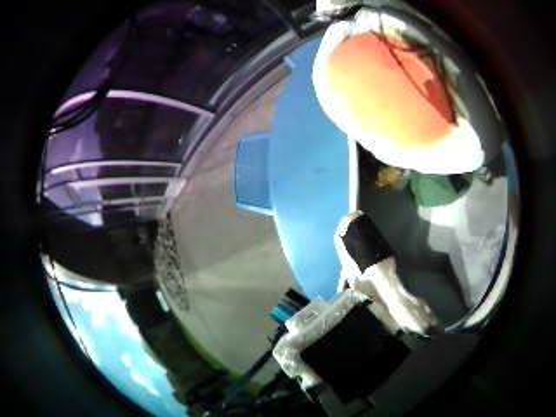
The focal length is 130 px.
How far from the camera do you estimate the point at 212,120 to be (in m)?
1.311

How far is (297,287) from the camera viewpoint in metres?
1.194

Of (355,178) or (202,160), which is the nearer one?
(355,178)

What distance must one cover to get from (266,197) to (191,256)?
2.921 metres

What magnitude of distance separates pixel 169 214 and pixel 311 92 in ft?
14.953

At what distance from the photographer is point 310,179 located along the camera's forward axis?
270 millimetres

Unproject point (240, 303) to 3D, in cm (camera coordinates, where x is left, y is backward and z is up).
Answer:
(60.0, -177.8, -158.1)

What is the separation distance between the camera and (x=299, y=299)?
390 mm

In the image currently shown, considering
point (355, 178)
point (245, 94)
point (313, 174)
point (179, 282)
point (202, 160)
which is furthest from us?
point (179, 282)

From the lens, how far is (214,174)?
1737 mm

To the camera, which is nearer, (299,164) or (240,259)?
(299,164)

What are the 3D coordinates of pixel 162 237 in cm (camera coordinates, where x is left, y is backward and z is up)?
(426.8, -381.0, -118.4)

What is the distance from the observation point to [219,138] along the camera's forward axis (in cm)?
162.0

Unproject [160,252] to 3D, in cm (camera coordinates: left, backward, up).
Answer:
(487.3, -412.8, -198.4)

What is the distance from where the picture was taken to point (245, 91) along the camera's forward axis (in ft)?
3.546

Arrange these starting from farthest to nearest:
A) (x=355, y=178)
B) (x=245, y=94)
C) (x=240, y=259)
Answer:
(x=240, y=259) > (x=245, y=94) > (x=355, y=178)

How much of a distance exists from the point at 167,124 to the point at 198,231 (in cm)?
182.1

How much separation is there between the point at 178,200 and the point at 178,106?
2.434m

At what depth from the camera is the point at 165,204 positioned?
2846mm

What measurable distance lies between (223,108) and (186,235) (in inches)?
104.96

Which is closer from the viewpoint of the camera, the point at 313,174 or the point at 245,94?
the point at 313,174

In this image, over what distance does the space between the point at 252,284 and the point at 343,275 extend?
1770mm

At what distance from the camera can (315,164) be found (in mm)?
257
